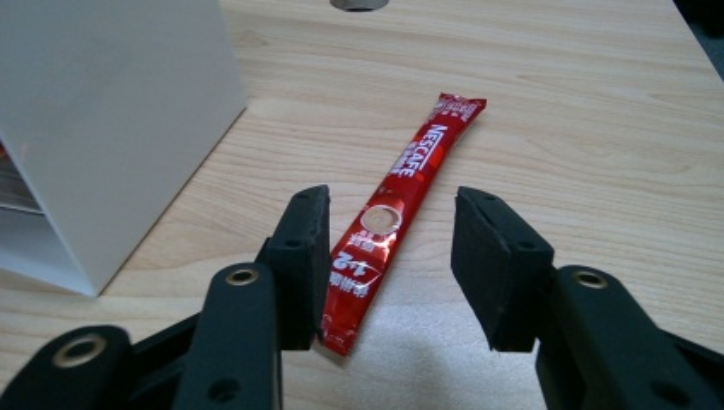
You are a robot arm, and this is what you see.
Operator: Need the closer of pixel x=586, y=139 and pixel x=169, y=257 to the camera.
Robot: pixel x=169, y=257
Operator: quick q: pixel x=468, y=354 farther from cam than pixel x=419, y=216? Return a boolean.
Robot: false
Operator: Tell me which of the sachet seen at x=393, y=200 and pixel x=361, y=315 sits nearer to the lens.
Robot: pixel x=361, y=315
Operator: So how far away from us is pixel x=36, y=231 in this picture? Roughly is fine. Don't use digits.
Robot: sixteen centimetres
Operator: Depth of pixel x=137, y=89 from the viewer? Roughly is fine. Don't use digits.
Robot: fourteen centimetres
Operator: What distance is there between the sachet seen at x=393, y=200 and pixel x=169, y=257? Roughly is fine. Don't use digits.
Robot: nine centimetres
